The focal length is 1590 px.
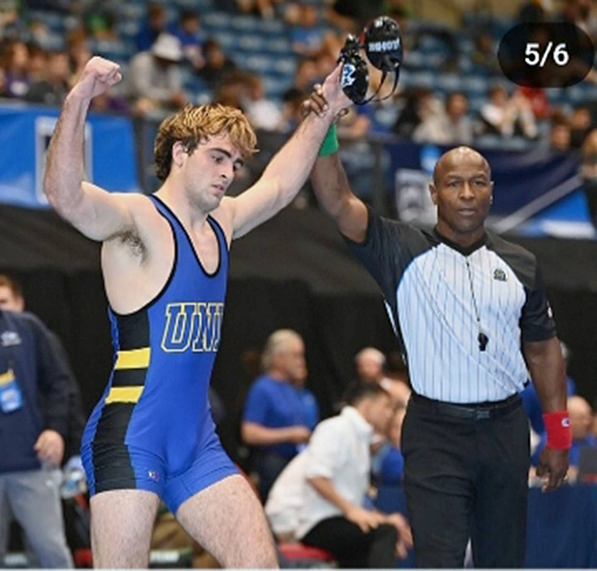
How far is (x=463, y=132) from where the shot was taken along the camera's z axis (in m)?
15.9

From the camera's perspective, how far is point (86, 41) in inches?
609

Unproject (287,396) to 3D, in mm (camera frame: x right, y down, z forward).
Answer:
(-72, 756, 10820)

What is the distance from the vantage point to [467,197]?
21.1ft

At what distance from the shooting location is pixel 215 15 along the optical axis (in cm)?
1805

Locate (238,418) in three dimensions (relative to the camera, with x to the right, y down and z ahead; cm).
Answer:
(-43, 95, 1145)

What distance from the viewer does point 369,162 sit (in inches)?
523

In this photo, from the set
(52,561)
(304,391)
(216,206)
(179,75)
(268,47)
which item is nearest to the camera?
(216,206)

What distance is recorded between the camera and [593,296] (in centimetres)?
1380

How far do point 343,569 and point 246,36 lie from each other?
33.6 ft

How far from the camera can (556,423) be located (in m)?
6.56

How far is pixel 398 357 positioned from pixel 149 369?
664cm

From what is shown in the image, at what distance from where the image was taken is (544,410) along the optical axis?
660cm

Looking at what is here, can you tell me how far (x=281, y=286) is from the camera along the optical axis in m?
12.4

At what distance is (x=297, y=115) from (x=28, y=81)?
233cm

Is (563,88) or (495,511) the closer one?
(495,511)

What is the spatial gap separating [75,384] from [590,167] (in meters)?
7.01

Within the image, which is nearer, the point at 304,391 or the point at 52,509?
the point at 52,509

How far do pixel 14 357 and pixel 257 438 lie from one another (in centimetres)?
225

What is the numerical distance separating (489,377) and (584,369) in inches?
308

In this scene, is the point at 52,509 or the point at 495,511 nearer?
the point at 495,511

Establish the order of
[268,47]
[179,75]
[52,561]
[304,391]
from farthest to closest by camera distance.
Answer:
[268,47] → [179,75] → [304,391] → [52,561]

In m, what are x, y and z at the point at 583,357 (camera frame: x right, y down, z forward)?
(2.49, 0.63, 13.92)
